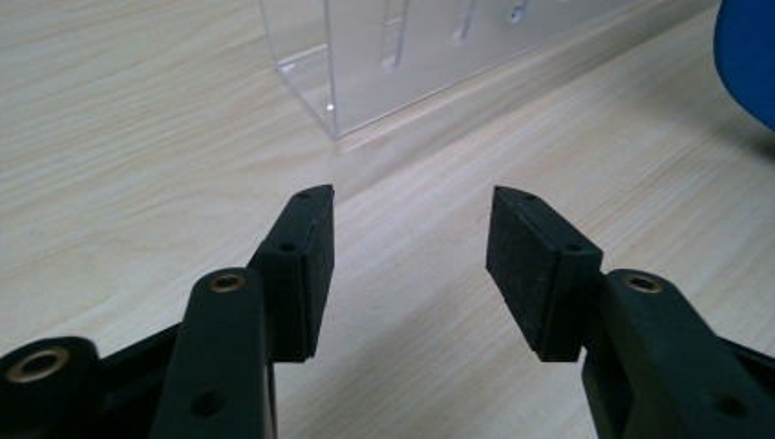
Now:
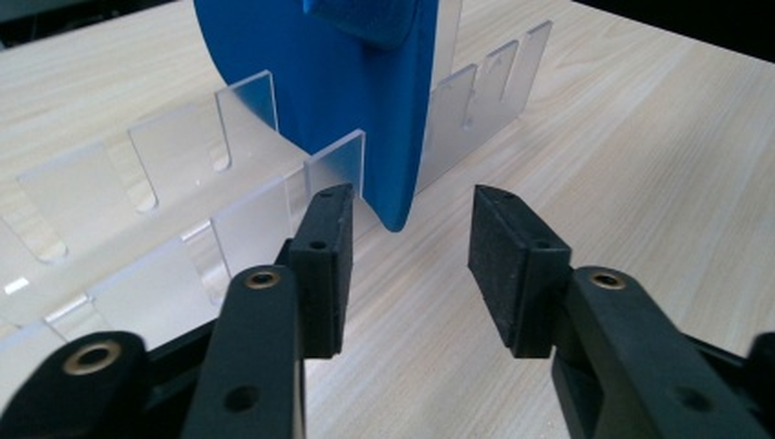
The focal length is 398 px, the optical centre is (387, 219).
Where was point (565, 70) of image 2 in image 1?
out of view
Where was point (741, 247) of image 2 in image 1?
out of view
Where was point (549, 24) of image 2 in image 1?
out of view
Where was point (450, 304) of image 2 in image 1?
[617, 106]
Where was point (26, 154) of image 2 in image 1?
out of view
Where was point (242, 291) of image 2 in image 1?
on the gripper
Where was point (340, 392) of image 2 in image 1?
[528, 143]
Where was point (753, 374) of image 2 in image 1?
on the gripper
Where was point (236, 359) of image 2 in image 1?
on the gripper
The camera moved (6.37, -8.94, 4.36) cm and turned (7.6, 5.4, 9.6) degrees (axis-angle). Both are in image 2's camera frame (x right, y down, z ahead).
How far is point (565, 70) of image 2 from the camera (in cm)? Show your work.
In image 1: out of view, so can't triangulate
Depth by eye ≈ 32.9 cm
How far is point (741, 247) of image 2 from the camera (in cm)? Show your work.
In image 1: out of view, so can't triangulate
Depth by eye ≈ 21.0 cm
